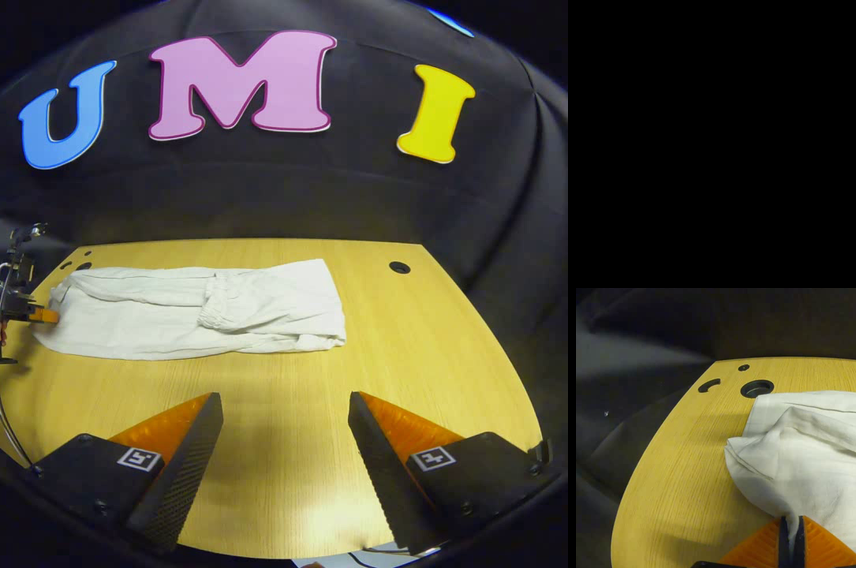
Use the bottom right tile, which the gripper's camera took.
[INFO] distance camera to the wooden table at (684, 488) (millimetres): 192
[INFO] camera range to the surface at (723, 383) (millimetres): 338
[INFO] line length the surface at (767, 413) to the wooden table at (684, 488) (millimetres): 140
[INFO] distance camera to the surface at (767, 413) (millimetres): 220
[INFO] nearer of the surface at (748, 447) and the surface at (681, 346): surface at (748, 447)
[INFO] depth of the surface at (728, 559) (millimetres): 76
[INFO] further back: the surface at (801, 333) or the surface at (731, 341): surface at (731, 341)
